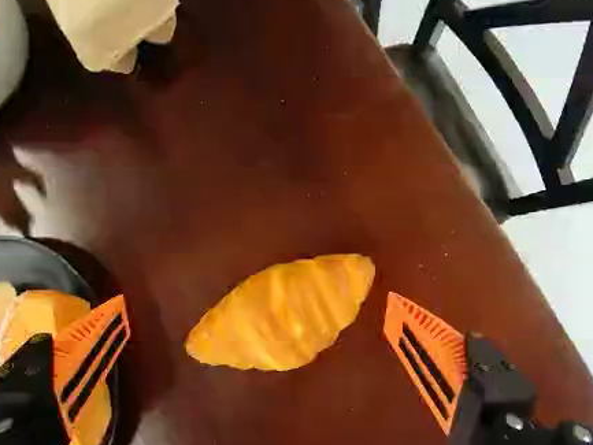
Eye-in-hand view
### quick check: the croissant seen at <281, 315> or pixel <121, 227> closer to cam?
croissant seen at <281, 315>

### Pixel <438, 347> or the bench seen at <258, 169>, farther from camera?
bench seen at <258, 169>

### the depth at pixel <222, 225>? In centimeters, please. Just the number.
26.7

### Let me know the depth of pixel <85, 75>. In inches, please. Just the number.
11.8

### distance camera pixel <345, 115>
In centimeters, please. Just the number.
26.2

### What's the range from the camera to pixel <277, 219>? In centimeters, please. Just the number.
26.2

